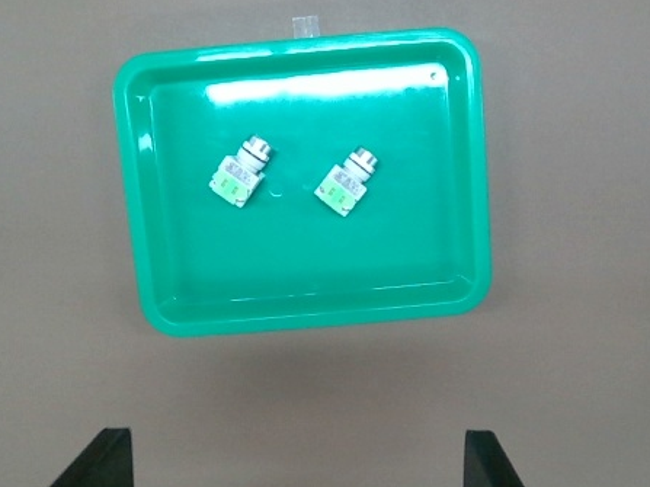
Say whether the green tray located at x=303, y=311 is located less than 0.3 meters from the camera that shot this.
No
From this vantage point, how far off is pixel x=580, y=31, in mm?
515
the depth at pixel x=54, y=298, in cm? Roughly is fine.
57
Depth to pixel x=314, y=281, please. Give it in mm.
563
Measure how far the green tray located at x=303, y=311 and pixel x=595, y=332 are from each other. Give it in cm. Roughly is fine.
30
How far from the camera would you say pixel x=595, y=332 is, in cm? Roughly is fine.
57
